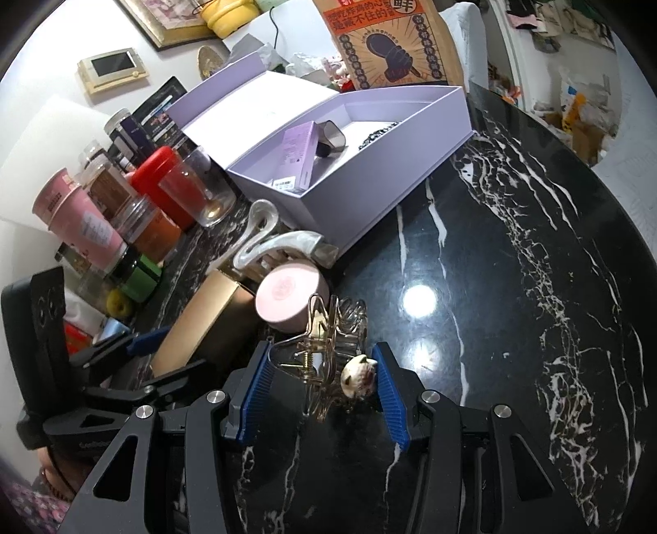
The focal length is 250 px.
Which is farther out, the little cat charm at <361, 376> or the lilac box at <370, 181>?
The lilac box
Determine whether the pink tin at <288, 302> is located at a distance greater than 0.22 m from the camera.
No
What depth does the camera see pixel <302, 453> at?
0.116 m
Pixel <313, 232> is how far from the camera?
0.162 m
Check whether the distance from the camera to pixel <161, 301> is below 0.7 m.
Yes
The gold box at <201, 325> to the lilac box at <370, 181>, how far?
0.156 m
